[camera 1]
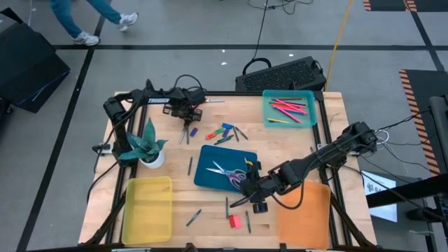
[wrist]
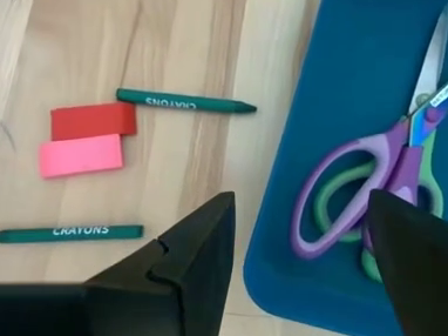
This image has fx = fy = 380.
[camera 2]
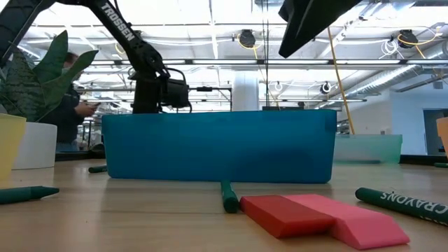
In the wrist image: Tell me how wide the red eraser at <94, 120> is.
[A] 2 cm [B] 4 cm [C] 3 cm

A

